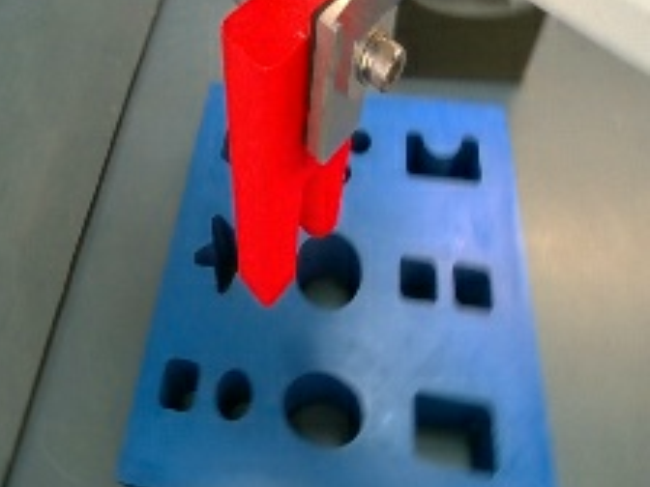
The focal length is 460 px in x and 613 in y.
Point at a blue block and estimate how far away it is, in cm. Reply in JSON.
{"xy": [372, 444], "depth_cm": 24.4}
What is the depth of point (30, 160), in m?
0.352
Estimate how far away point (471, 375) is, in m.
0.255
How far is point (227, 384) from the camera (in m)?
0.276
